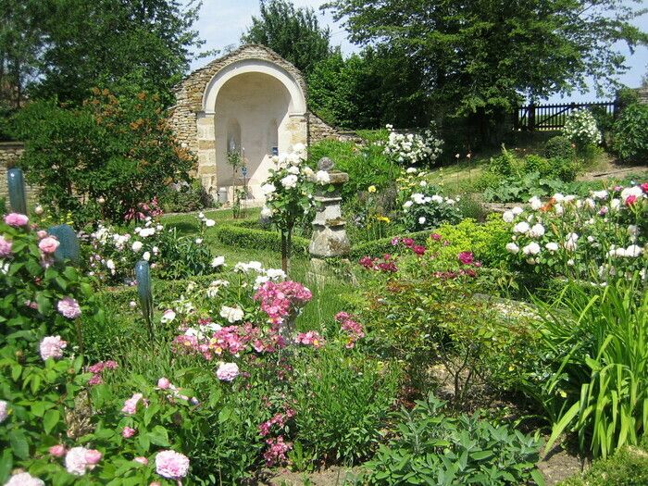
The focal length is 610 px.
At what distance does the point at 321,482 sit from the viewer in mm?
3172

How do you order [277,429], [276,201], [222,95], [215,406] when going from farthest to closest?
[222,95] → [276,201] → [277,429] → [215,406]

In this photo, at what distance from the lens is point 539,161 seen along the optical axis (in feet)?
41.3

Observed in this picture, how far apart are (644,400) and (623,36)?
18567 mm

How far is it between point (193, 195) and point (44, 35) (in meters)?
7.63

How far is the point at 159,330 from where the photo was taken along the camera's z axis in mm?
4355

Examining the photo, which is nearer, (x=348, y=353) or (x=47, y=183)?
(x=348, y=353)

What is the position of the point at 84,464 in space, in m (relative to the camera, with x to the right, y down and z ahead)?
(-0.72, 0.67, 1.85)

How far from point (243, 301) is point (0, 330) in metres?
2.14

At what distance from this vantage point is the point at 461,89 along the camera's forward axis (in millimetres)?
18625

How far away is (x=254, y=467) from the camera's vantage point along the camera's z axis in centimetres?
328

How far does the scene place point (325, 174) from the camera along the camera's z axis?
573cm

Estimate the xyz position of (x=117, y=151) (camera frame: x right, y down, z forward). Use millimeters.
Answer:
(-3176, -1407, 9383)

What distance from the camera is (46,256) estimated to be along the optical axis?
220 cm

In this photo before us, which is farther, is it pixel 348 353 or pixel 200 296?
pixel 200 296

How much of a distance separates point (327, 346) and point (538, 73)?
16.3 m

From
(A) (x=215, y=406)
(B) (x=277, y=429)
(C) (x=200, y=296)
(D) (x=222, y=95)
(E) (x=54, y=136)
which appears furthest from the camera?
(D) (x=222, y=95)

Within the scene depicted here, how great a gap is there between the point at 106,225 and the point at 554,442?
6.33 meters

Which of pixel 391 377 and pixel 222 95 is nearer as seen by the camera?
pixel 391 377

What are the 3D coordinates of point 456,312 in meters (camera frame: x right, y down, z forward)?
(0.77, 0.40, 3.53)

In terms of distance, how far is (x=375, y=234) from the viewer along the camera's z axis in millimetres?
9055

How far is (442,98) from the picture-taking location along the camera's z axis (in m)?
19.0

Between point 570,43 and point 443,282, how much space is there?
17.3 m
